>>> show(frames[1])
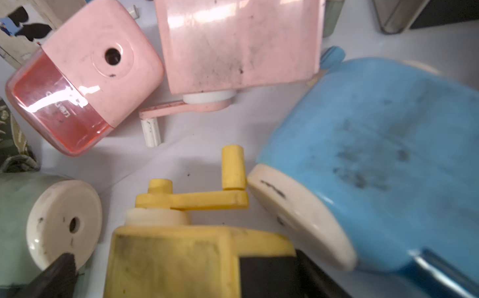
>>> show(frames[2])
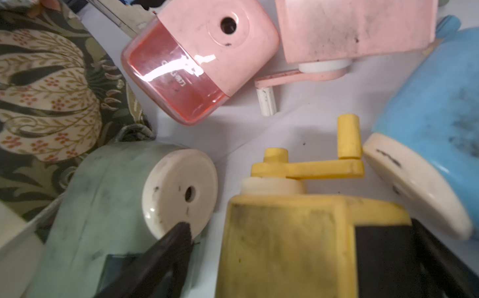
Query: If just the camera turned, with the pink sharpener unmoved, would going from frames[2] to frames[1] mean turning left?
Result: no
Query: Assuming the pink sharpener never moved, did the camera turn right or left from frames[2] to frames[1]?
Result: right
